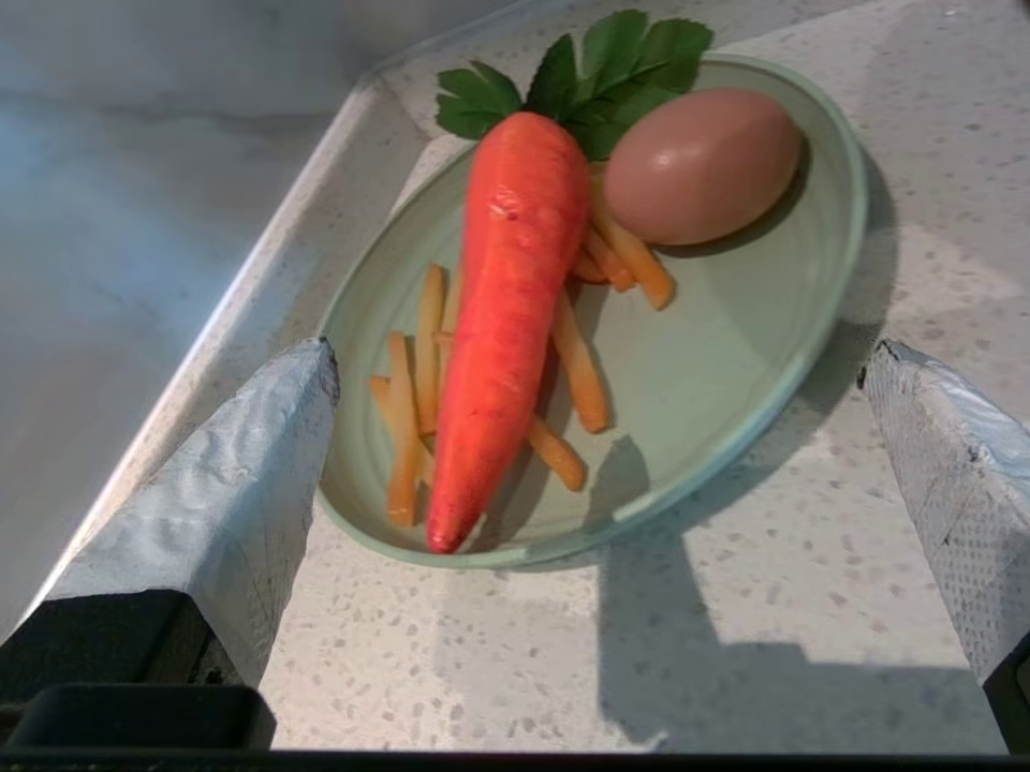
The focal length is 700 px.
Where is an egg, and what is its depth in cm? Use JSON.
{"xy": [706, 157], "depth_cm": 19.9}
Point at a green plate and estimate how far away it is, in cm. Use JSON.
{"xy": [706, 362], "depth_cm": 20.1}
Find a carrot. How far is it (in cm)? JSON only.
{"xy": [529, 173], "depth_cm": 22.1}
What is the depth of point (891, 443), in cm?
12.2
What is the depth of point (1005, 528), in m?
0.085
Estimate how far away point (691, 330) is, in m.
0.211
